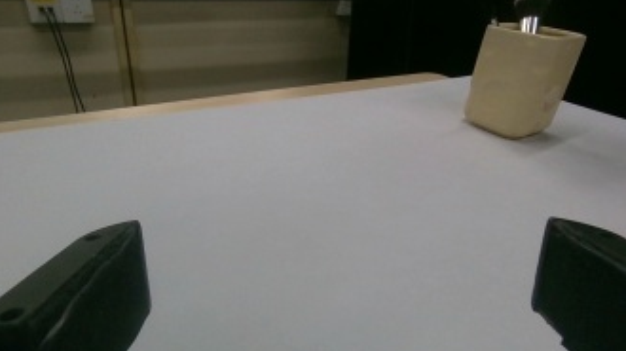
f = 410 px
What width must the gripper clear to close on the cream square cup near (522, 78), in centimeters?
9.8cm
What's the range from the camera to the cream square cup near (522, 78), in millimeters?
424mm
